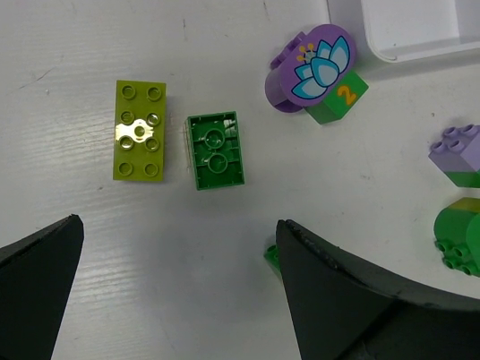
In image coordinates, is the green lego at (141, 100) located right or left of the green brick at (349, 90)? Answer in JSON.
=> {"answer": "left"}
In screen terms, is the white tray at (405, 12) up or down from the green lego at (141, 100)? Answer in JSON.
=> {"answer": "up"}
Which direction, right or left, gets the green lego at (141, 100) over to the white tray at (405, 12)? Answer in JSON.
=> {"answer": "right"}
If the green brick at (349, 90) is your reference, is the white tray at (405, 12) up or down in this image? Answer in JSON.
=> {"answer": "up"}
Is the green lego at (141, 100) wider than what fits between fingers that open to 2 centimeters? Answer in JSON.
=> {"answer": true}
